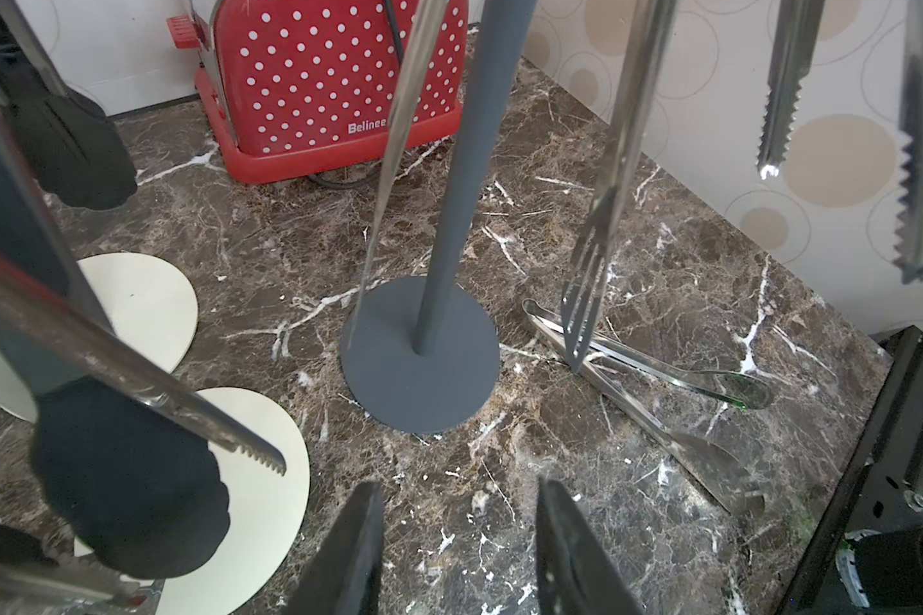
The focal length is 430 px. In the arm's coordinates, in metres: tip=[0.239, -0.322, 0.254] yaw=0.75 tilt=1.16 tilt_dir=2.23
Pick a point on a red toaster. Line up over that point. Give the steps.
Red toaster: pixel (285, 26)
Spot straight below the gripper: (386, 590)
Offset right in the picture ≈ -0.124 m
Offset up in the picture ≈ 0.337 m
Picture right, in the arm's axes = (cos(yaw), sin(yaw)) = (cos(0.75), sin(0.75)) = (0.732, 0.682)
Picture up, in the arm's axes = (-sin(yaw), cos(yaw)) = (-0.682, 0.732)
Move = offset right × picture right + offset up × picture up = -0.124 × (0.732, 0.682) + 0.337 × (-0.682, 0.732) = (-0.321, 0.162) m
Goal = tip + move = (0.239, -0.322) + (-0.321, 0.162) = (-0.082, -0.160) m
Length of the move = √((-0.321)² + 0.162²) = 0.360 m
Lined up already (within 0.02 m)? 0.360 ≥ 0.02, so no
